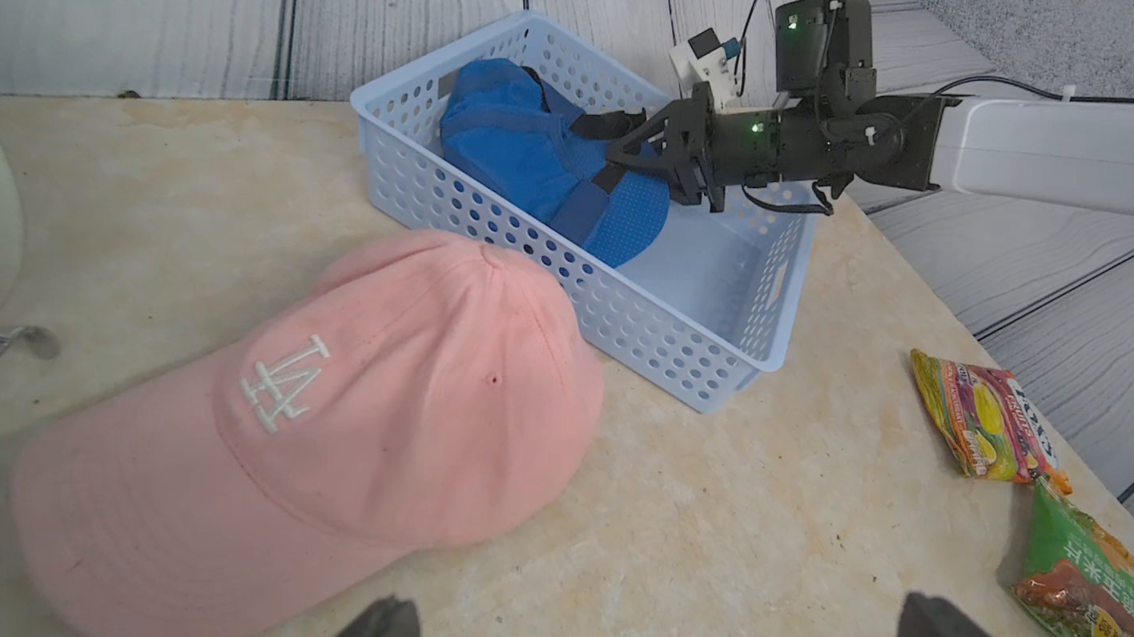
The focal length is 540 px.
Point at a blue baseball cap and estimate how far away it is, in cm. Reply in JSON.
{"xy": [529, 150], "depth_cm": 42.7}
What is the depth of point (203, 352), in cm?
29.7
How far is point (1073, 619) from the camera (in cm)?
41.8
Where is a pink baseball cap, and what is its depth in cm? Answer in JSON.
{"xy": [323, 434], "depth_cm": 22.8}
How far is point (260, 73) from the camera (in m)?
0.412
